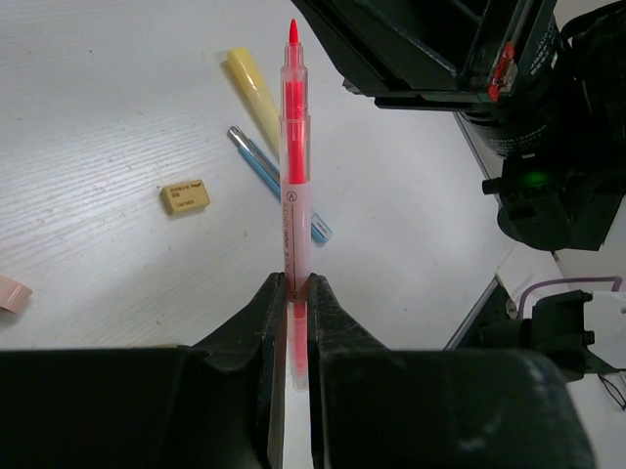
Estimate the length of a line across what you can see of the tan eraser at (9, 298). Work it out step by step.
Physical size ≈ 1.5 cm
Opposite edges: (6, 309), (16, 282)
Size in pixels = √((16 − 6)² + (309 − 282)²) = 29 px
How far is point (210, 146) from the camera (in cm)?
34.2
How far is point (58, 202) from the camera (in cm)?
26.1
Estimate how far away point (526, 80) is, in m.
0.171
